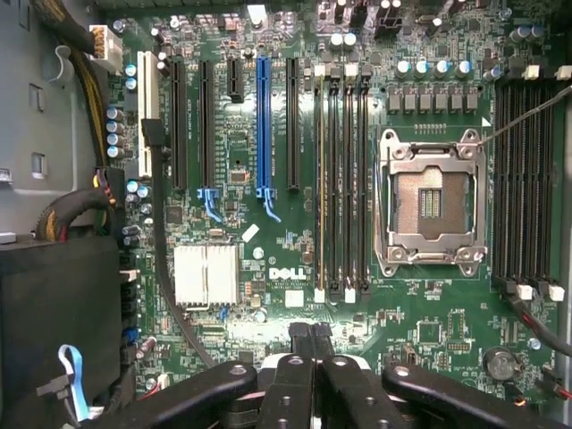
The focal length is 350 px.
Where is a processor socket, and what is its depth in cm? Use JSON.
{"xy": [430, 218], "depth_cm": 24.5}
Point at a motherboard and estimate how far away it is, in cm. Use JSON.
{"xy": [342, 196], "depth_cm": 24.8}
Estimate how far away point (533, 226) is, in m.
0.24
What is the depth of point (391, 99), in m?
0.24
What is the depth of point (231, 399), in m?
0.09
